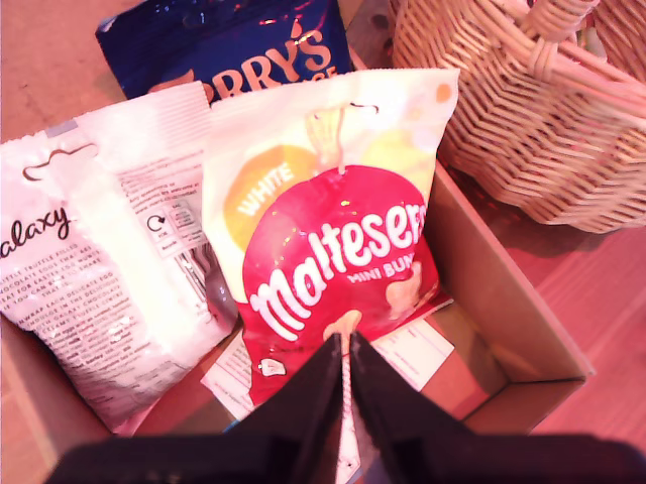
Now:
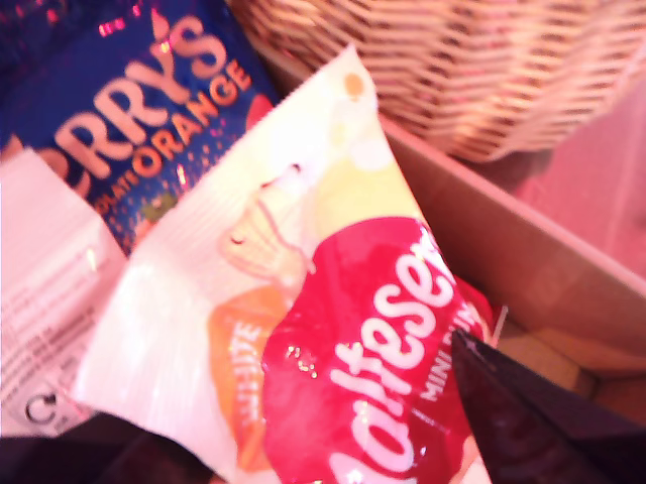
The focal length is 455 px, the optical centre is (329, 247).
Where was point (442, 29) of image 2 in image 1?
[540, 124]
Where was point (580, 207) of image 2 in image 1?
[606, 289]
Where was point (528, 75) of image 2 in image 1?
[591, 174]
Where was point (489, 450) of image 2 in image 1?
on the gripper
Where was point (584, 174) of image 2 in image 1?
[622, 267]
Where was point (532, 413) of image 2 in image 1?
on the gripper
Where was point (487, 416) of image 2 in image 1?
on the gripper
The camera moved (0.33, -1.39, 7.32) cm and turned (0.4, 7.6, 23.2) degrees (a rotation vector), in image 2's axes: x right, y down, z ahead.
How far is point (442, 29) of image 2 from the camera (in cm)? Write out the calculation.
Same point in image 1: (540, 124)
Lens distortion: small
Without the rotation = (540, 124) rotated by (-0.4, -7.6, -23.2) degrees = (411, 74)
Disparity in y = 74 - 29 = 45 px
Pixels from centre = 74 - 247 = -173 px
Depth = (focal length * move down - pixels from centre * move ahead) / disparity = (455 * (-1.39) - (-173) * 7.32) / 45 = (-632.45 - (-1266.36)) / 45 = 633.91 / 45 = 14.1 cm
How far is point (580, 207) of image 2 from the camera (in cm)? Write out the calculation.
Same point in image 1: (606, 289)
Lens distortion: small
Without the rotation = (606, 289) rotated by (-0.4, -7.6, -23.2) degrees = (526, 196)
Disparity in x = 526 - 580 = -54 px
Pixels from centre = 526 - 329 = 197 px
Depth = (focal length * move right - pixels from centre * move ahead) / disparity = (455 * 0.33 - 197 * 7.32) / (-54) = (150.15 - 1442.04) / (-54) = -1291.89 / (-54) = 23.9 cm
